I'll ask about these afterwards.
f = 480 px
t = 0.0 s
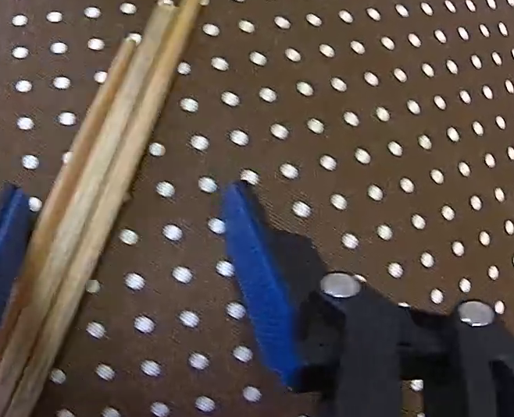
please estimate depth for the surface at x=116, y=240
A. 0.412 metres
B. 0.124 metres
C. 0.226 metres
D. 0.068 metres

B

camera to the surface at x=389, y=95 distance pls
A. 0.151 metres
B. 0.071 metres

A

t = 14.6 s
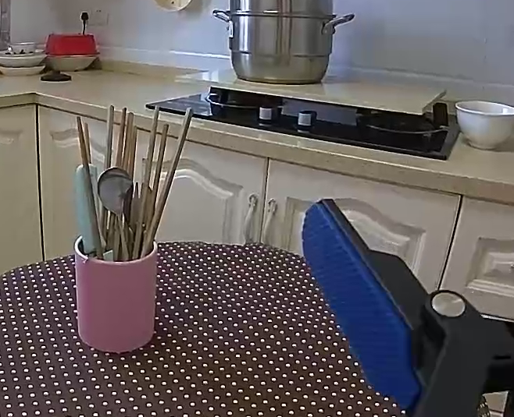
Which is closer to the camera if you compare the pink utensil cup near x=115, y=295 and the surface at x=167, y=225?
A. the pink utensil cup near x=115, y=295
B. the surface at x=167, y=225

A

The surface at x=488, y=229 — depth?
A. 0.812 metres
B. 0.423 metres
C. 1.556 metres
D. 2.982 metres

A

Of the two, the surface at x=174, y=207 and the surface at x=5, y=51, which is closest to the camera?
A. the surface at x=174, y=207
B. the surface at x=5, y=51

A

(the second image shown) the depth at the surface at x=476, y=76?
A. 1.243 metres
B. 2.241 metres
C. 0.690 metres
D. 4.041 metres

A

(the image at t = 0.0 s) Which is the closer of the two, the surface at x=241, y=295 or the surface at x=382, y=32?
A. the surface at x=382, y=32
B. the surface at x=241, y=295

B

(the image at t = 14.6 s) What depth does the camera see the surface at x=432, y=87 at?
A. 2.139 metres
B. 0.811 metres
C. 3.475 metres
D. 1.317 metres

D

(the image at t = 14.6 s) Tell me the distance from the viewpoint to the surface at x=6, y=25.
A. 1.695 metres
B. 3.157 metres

A

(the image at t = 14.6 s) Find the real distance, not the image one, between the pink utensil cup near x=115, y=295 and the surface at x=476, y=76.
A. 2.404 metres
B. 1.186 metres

B

